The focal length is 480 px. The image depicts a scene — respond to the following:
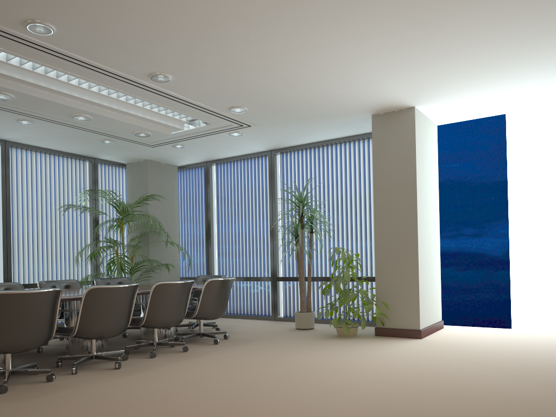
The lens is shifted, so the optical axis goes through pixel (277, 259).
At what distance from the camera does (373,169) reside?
6.59 m

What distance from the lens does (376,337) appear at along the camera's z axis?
6.40m

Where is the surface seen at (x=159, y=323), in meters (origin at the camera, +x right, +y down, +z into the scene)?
(-1.34, 0.73, 5.41)

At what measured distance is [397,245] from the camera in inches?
253

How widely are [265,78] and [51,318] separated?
327cm

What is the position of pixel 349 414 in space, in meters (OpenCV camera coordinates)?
(0.49, 1.05, 3.24)

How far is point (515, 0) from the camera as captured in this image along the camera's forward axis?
374 cm

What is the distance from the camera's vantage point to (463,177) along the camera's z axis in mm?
31037

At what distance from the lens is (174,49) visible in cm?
445

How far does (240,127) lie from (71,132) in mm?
2533

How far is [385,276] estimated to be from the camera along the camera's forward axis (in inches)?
256

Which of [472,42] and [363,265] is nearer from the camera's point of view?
[472,42]

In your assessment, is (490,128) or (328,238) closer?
(328,238)

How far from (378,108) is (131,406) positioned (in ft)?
15.8

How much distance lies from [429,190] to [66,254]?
6164 mm

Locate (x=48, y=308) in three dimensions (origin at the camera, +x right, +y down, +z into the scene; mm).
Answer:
(-2032, 435, 4232)

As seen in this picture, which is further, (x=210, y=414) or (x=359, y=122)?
(x=359, y=122)

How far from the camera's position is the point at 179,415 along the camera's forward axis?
10.9 feet

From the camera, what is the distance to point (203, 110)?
6.20 meters

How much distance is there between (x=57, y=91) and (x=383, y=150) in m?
4.06

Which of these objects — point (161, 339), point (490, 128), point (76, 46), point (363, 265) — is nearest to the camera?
point (76, 46)

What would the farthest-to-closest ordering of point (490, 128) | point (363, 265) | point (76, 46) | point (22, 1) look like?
point (490, 128), point (363, 265), point (76, 46), point (22, 1)

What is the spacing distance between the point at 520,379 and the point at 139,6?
14.2 ft
